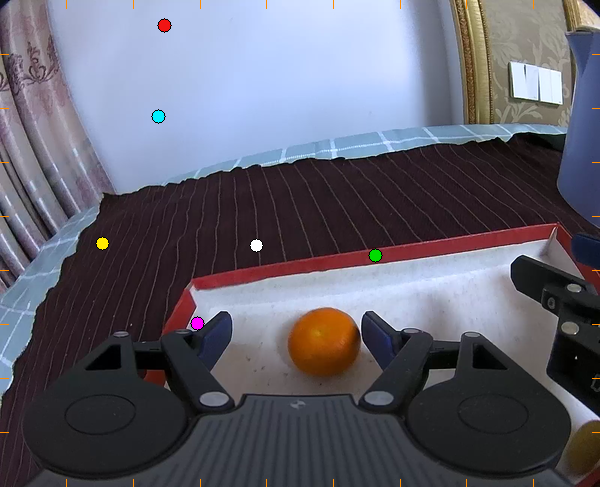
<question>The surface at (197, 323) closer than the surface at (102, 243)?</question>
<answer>Yes.</answer>
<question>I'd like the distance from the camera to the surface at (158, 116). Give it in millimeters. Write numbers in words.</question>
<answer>Seven hundred thirty-three millimetres.</answer>
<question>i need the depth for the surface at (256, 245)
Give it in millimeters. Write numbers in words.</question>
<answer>Two hundred eighty-six millimetres.</answer>
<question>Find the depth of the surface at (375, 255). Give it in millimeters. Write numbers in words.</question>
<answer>One hundred ninety-two millimetres.</answer>
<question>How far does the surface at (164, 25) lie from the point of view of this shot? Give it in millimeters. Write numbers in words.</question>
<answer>Five hundred thirty-three millimetres.</answer>
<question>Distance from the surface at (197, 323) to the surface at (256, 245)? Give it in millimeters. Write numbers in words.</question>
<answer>One hundred eight millimetres.</answer>
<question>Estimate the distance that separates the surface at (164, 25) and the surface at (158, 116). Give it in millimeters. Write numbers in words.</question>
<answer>Three hundred millimetres.</answer>
